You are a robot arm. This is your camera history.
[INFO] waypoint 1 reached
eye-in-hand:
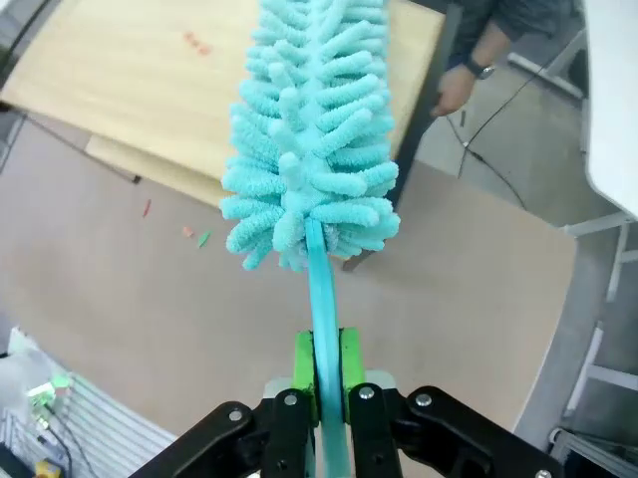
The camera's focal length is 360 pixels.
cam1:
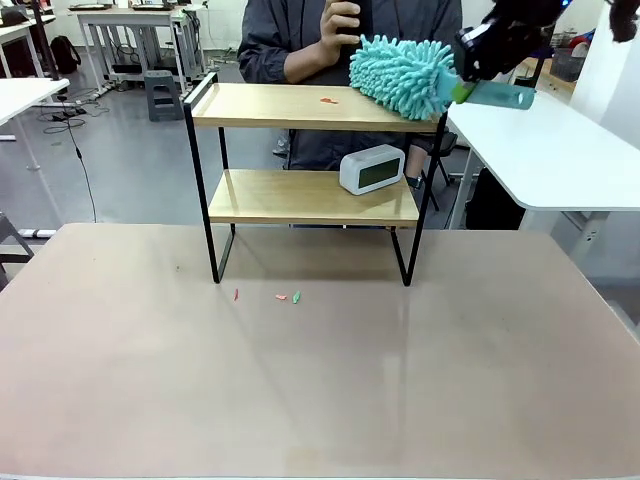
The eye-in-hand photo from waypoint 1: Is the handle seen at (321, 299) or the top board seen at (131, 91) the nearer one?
The handle.

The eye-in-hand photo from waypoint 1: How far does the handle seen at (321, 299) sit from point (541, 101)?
63.2 inches.

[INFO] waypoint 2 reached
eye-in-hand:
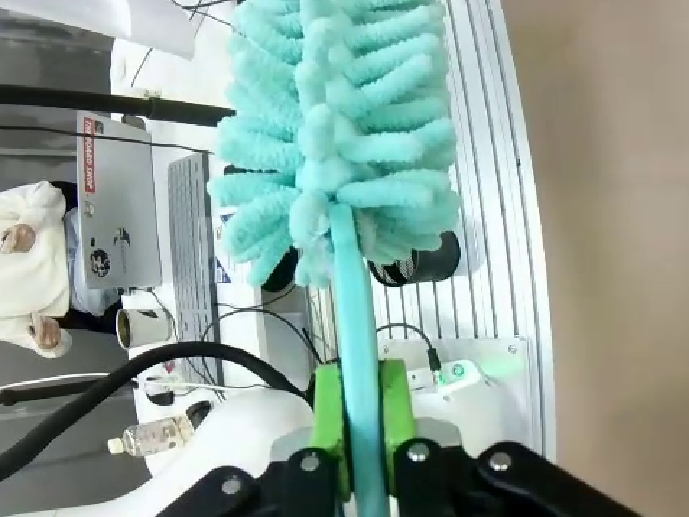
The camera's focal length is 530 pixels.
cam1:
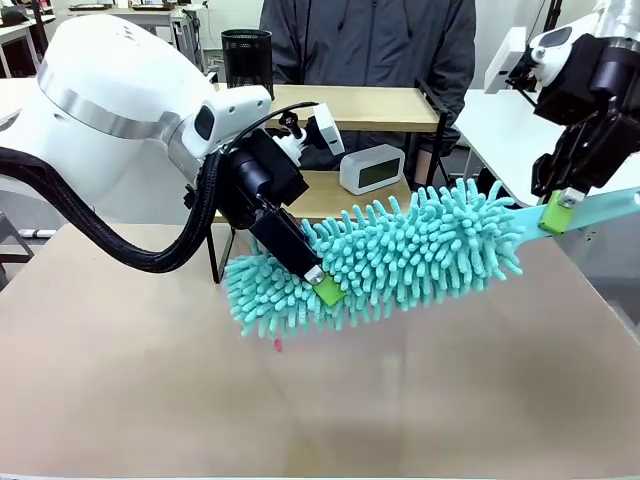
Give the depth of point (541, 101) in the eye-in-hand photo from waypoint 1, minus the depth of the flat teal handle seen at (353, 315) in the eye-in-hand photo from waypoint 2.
43.4 inches.

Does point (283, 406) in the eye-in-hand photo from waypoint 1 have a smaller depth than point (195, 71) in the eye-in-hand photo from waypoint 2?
Yes.

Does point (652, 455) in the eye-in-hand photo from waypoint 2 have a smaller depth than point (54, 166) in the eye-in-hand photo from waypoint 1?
Yes.

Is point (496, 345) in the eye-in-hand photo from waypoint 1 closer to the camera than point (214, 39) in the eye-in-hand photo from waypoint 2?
Yes.

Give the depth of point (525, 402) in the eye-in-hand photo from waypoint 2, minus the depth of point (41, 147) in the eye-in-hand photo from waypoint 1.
-3.5 inches.

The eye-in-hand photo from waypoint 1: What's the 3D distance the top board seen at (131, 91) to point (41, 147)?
23.6 inches.

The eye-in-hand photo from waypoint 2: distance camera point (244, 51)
5.9 inches.

